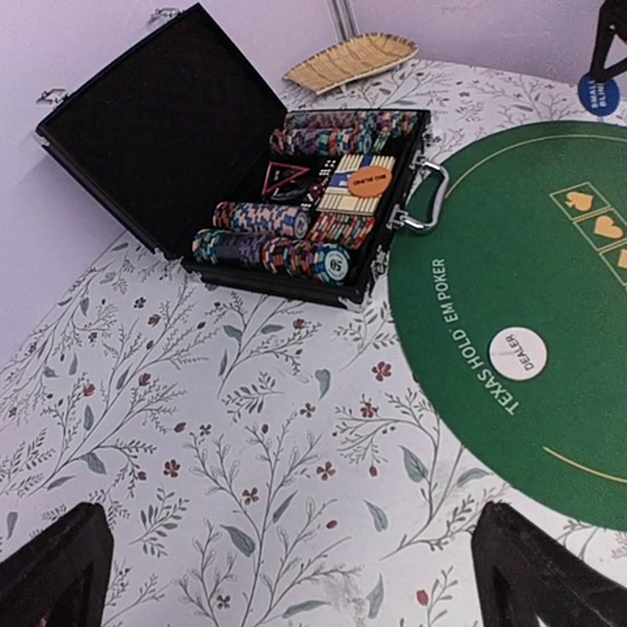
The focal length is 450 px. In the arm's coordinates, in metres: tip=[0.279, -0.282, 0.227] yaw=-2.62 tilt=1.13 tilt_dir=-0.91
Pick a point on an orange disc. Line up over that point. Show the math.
Orange disc: at (370, 182)
Where the gripper would land: (382, 577)
Offset right in the image ≈ 0.032 m (as if seen from straight overhead; perspective puts the point's pixel left of the landing spot)
Offset up in the image ≈ 0.367 m
Image right, in the arm's axes = (cos(yaw), sin(yaw)) = (cos(-2.62), sin(-2.62)) = (-0.867, -0.498)
Image up, in the arm's axes = (-sin(yaw), cos(yaw)) = (0.498, -0.867)
Move = offset right · image right + offset up · image up = 0.032 · (-0.867, -0.498) + 0.367 · (0.498, -0.867) = (0.155, -0.334) m
Goal = tip + move = (0.279, -0.282) + (0.155, -0.334) = (0.434, -0.616) m
Length of the move = √(0.155² + (-0.334)²) = 0.368 m
Already lined up (within 0.02 m)? 0.368 ≥ 0.02, so no
